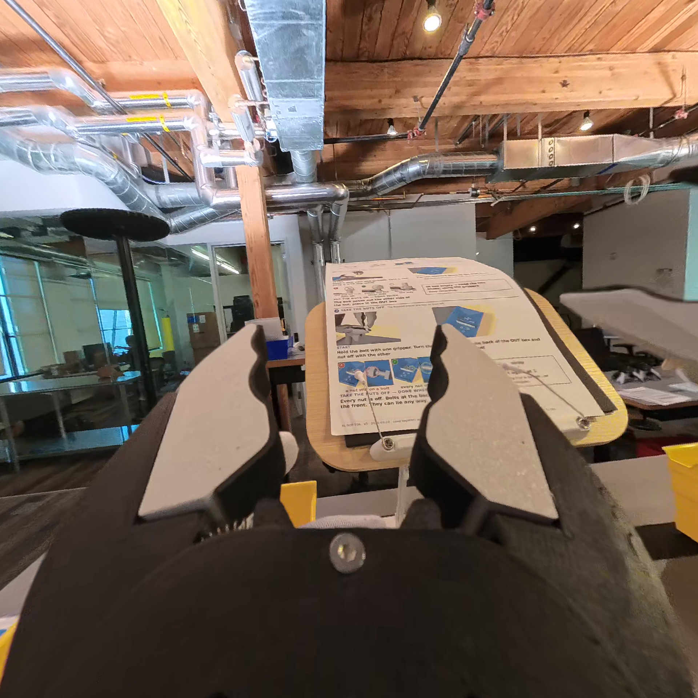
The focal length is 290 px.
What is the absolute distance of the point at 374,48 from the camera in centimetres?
233.7

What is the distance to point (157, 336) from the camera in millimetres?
4280

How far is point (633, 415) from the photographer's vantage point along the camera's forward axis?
2.683 metres

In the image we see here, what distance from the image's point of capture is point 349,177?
3.727 m

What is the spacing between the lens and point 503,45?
2400 mm

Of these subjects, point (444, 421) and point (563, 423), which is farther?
point (563, 423)

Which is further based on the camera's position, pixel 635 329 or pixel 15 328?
pixel 15 328

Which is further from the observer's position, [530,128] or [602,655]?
[530,128]

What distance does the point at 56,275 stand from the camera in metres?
4.455

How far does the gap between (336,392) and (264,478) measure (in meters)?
0.255

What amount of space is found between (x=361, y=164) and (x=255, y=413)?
4273 mm

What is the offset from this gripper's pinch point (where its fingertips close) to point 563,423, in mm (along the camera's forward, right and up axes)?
(137, 205, -82)

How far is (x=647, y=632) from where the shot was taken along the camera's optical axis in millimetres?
44

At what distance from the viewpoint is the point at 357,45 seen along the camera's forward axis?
229.2cm

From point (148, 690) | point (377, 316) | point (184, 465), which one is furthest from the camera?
point (377, 316)

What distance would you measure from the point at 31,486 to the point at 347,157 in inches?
190.69

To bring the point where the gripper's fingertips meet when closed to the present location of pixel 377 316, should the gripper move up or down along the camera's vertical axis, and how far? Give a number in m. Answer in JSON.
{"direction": "up", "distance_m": 0.034}

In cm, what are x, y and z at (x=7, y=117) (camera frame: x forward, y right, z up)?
(191.4, -222.9, 151.2)

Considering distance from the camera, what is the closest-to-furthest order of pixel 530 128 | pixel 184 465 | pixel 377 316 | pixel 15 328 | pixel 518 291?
pixel 184 465, pixel 377 316, pixel 518 291, pixel 530 128, pixel 15 328

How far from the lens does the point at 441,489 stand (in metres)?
0.068

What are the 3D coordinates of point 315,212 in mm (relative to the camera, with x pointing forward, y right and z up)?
(3096, -352, 1439)

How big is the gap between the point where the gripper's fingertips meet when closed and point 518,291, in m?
0.377

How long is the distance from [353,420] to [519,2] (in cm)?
329.9

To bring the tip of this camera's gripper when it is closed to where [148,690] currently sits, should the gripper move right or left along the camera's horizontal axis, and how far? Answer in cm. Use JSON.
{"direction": "left", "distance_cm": 2.5}

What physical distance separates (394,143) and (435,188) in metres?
1.102

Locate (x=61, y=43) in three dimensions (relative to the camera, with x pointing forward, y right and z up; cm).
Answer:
(207.9, -204.2, 216.9)

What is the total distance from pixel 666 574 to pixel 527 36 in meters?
3.574
